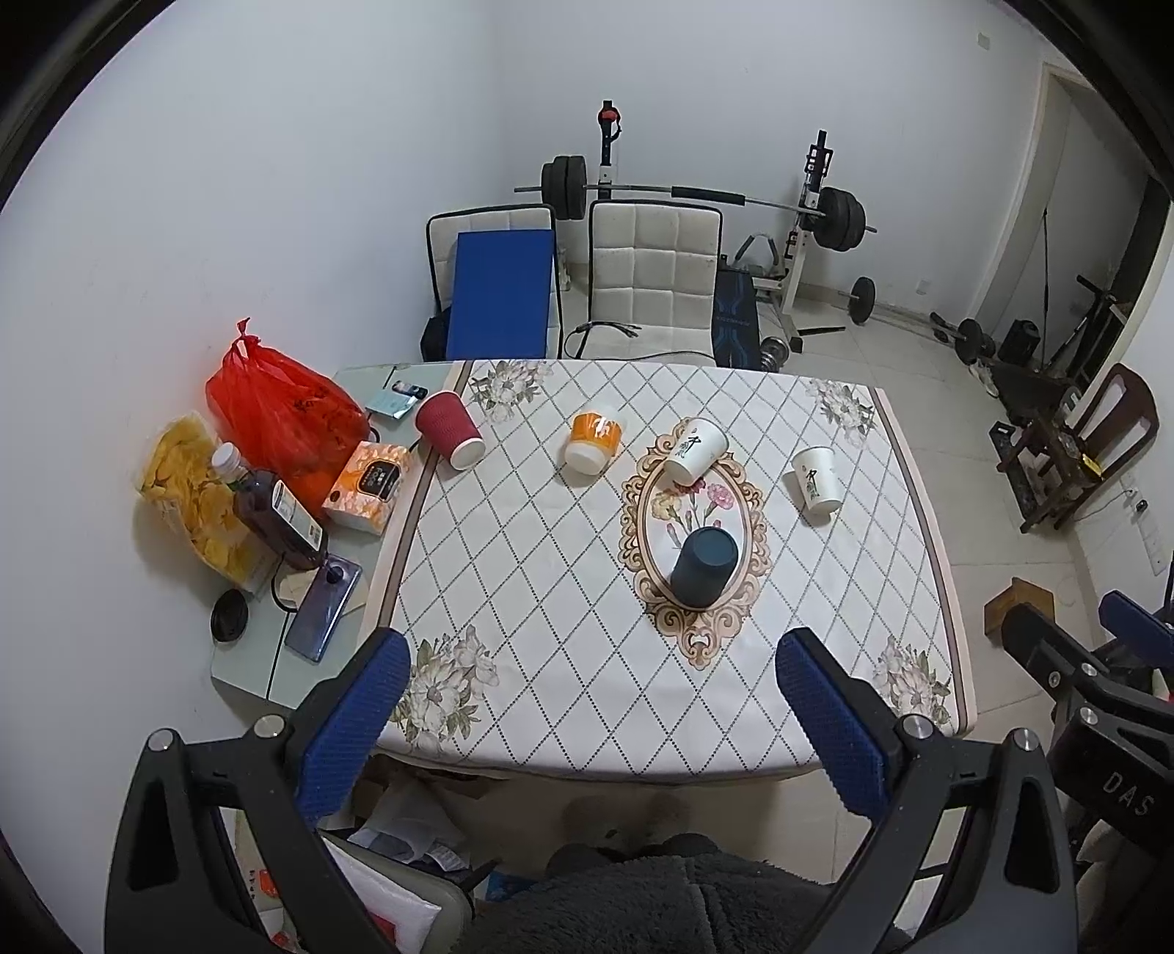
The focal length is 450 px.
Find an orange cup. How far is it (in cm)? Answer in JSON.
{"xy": [593, 439], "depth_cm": 61.8}
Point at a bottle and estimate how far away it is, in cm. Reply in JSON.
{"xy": [276, 514], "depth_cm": 47.0}
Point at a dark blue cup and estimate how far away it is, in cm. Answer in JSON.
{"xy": [703, 556], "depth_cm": 47.0}
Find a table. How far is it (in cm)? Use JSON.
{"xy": [925, 558], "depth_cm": 56.0}
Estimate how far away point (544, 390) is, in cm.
76.6
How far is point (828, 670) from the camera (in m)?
0.087
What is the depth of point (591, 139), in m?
1.622
